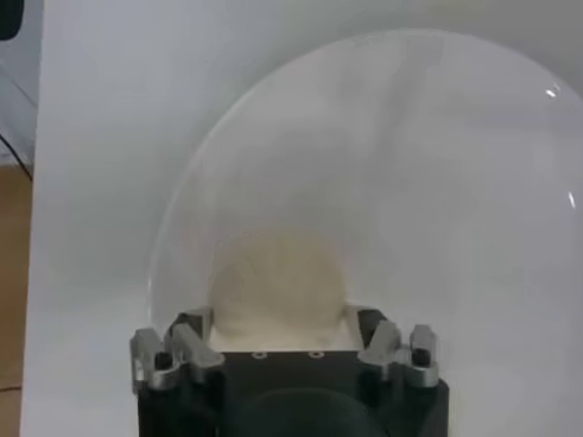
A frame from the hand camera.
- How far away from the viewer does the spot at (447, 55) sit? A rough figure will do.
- 0.24 m
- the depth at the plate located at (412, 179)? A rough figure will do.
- 0.25 m
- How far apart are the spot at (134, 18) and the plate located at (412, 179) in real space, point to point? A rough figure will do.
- 0.19 m
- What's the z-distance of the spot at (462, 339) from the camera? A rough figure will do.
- 0.26 m
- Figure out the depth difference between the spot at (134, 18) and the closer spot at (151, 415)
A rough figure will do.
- 0.09 m
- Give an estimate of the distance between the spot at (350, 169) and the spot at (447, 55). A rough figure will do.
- 0.09 m
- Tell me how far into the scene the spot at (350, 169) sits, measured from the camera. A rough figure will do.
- 0.24 m
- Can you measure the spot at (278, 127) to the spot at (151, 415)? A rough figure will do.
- 0.16 m
